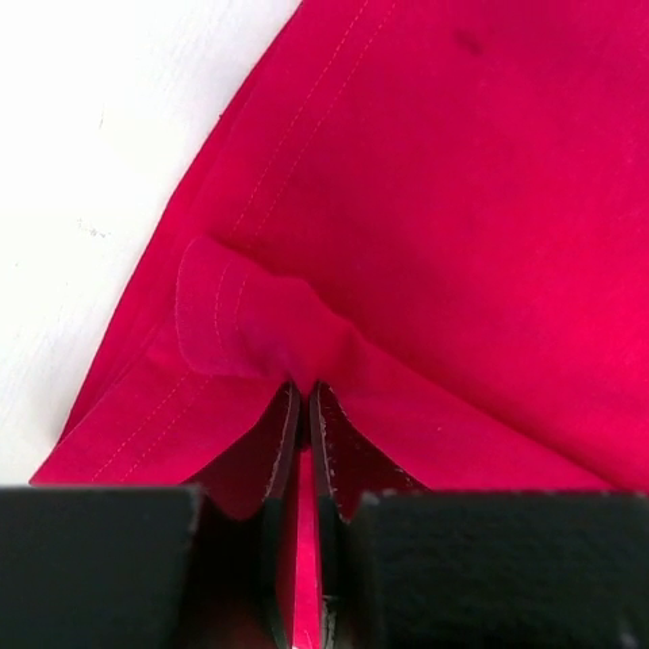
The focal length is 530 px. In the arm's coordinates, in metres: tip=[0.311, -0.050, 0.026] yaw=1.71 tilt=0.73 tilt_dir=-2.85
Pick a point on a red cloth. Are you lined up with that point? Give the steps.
Red cloth: at (457, 210)
Where the gripper would land if it went straight down: (311, 381)
Error right in the picture ≈ 0.041 m
Error up in the picture ≈ 0.051 m
Picture right, in the arm's axes = (cos(yaw), sin(yaw)) = (cos(1.71), sin(1.71)) = (-0.139, 0.990)
Picture up, in the arm's axes = (-sin(yaw), cos(yaw)) = (-0.990, -0.139)
Move = error right * picture right + error up * picture up = 0.041 * (-0.139, 0.990) + 0.051 * (-0.990, -0.139) = (-0.056, 0.034) m
Target = tip + move = (0.311, -0.050) + (-0.056, 0.034) = (0.255, -0.016) m
Distance to move = sqrt((-0.056)^2 + 0.034^2) = 0.066 m
Lined up (within 0.02 m)? 0.066 >= 0.02, so no
